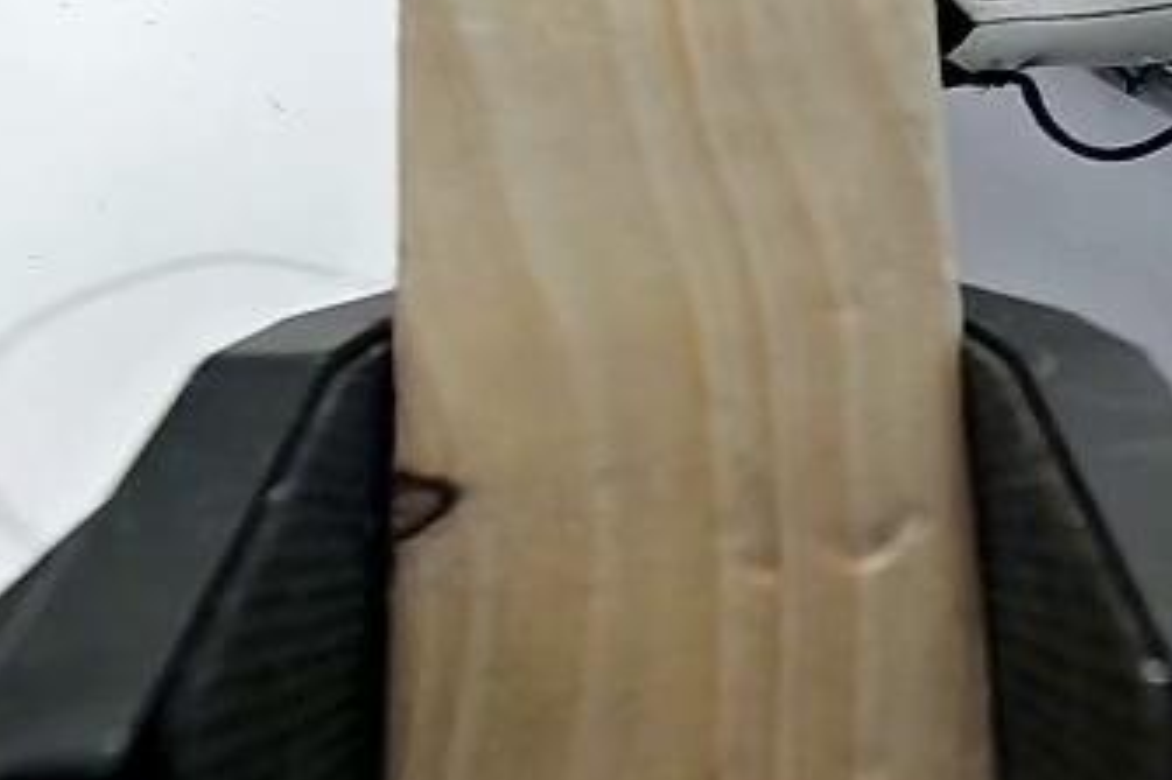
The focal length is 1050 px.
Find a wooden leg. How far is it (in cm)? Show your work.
Position in the image: (694, 767)
Endpoints: (404, 164), (939, 164)
Span in the image = 939 - 404 = 535 px
True span ≈ 4.0 cm
Depth = focal length · true span / span in the image = 1050 · 4.0 / 535 = 7.9 cm
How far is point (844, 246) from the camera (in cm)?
7.8
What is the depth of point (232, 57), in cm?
41.6
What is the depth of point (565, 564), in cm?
7.4
